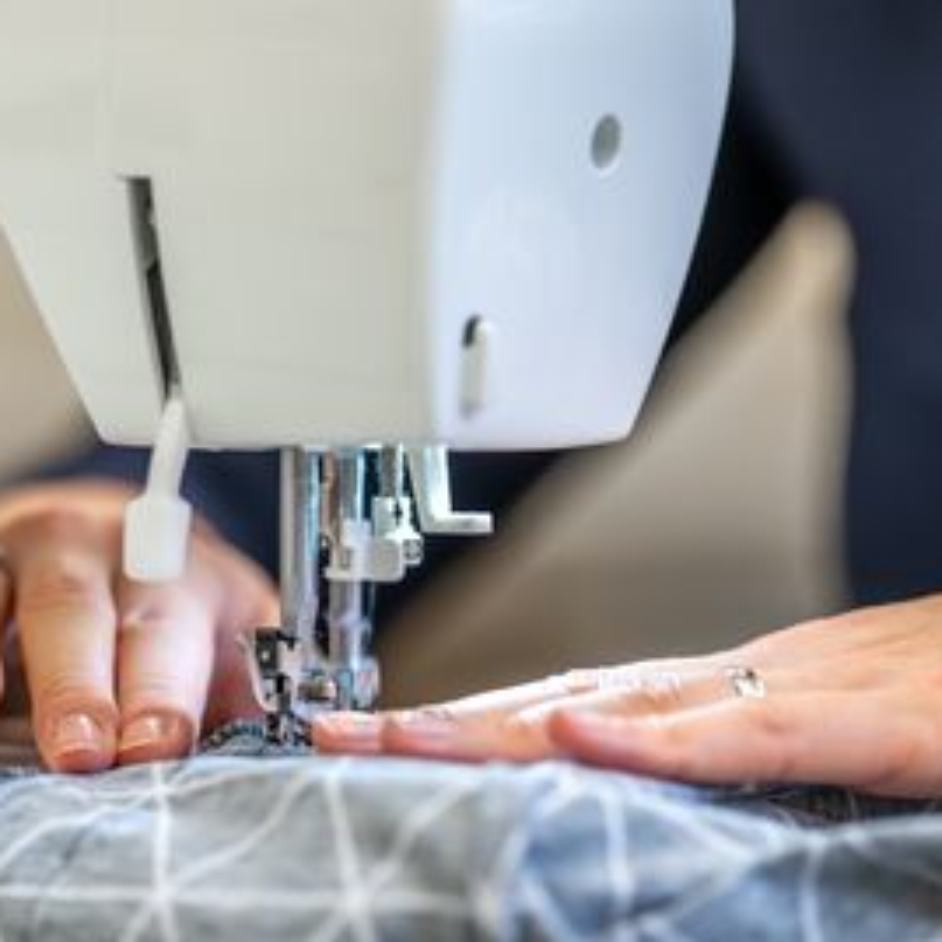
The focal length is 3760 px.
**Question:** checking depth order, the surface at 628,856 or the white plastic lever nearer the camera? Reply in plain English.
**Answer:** The surface at 628,856, it seems.

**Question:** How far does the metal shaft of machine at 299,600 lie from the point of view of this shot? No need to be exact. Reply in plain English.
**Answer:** It's 74 cm away.

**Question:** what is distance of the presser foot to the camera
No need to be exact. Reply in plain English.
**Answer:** 74 cm or so.

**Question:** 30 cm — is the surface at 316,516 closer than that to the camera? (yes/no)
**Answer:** no

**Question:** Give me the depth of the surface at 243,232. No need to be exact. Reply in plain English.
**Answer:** It's roughly 70 cm from the lens.

